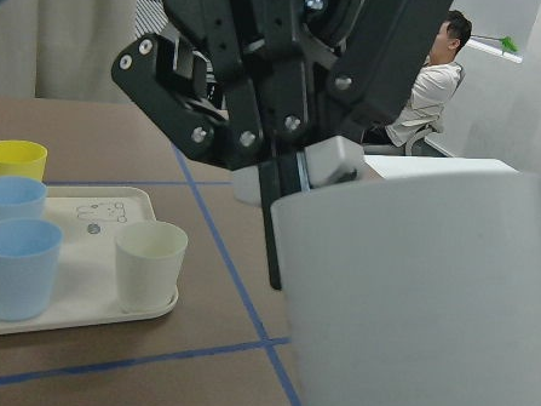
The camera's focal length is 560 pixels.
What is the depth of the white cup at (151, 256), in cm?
62.3
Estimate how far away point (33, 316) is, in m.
0.57
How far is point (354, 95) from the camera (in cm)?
17.3
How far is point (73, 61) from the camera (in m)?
1.73
